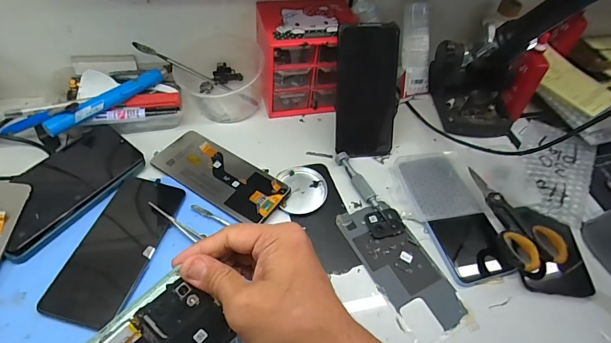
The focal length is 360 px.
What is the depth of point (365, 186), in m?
0.455
